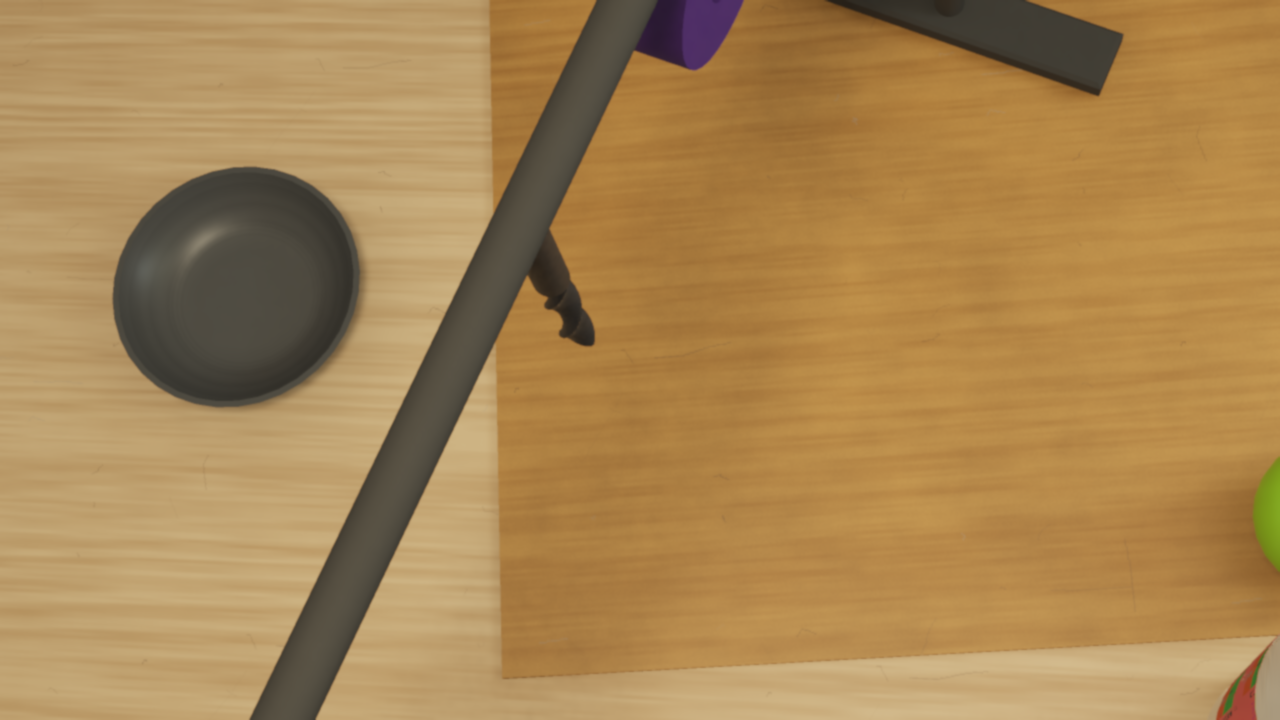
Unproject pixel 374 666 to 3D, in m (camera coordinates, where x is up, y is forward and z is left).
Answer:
(-0.137, 0.972, 0.119)

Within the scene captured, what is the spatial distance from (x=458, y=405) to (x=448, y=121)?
551mm

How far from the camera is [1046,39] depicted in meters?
1.005

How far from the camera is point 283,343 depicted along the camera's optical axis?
1017 mm

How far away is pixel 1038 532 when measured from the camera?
0.952m

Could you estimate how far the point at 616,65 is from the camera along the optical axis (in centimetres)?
53.0

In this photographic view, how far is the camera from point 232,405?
0.990 meters

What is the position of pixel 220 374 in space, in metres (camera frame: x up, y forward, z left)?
(-0.007, 1.014, 0.196)

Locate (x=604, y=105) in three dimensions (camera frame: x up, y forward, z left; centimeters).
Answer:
(6.2, 53.0, 0.9)

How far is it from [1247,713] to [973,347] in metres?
0.241

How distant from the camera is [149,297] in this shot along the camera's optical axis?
1.024 metres

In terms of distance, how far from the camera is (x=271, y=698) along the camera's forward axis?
492mm

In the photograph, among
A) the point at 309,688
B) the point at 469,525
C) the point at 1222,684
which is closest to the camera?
the point at 309,688

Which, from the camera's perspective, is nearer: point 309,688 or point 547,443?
point 309,688

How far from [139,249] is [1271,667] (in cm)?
55.3

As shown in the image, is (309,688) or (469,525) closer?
(309,688)

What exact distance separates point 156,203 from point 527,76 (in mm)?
186

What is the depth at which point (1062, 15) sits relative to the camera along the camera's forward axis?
1007 mm

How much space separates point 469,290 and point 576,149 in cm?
4.4

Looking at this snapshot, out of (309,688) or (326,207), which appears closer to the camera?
(309,688)

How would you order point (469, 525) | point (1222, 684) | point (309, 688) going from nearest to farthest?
1. point (309, 688)
2. point (1222, 684)
3. point (469, 525)

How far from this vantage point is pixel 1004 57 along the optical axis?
100.8cm

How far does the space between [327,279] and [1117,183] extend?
369 millimetres
